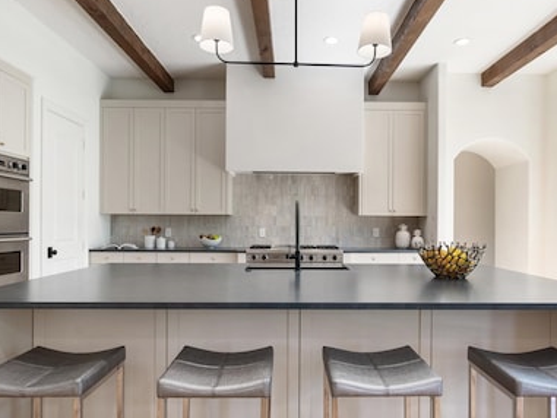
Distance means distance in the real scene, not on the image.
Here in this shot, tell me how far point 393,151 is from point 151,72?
9.00 feet

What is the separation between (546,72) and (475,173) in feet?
5.27

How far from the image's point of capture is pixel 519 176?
4808 mm

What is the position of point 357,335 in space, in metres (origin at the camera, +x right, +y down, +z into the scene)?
(0.36, 0.58, 1.87)

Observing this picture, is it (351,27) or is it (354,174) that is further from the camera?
(354,174)

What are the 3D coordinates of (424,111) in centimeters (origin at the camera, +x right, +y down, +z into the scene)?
(165, -109, 465)

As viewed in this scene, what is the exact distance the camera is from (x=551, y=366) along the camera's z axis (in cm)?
152

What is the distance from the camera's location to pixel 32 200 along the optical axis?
11.6 feet

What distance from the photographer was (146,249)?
458 cm

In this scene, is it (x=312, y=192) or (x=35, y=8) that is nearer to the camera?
(x=35, y=8)

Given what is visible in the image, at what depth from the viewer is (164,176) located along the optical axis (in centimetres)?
469

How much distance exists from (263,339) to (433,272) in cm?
96

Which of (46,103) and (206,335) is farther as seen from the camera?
(46,103)

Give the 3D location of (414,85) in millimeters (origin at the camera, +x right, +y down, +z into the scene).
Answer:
(1642, -1483, 4973)

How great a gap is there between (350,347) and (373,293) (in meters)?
0.36

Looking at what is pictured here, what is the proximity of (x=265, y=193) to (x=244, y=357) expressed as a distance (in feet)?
11.2

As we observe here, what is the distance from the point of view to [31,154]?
138 inches

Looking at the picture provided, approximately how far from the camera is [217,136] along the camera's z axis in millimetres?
4706

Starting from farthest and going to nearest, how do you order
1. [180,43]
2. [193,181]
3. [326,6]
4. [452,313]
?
[193,181] > [180,43] > [326,6] > [452,313]

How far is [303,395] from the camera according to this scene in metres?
1.89

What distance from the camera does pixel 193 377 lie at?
1422 millimetres

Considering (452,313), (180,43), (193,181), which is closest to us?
(452,313)

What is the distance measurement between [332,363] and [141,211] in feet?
12.1
